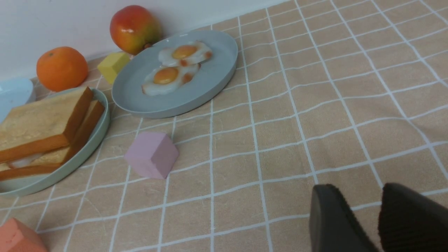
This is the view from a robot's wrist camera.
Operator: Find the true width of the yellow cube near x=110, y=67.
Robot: 5 centimeters
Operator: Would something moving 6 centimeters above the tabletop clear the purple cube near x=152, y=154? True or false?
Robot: True
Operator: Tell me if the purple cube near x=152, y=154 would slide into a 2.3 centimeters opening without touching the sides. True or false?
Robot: False
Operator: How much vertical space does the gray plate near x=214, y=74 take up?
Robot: 2 centimeters
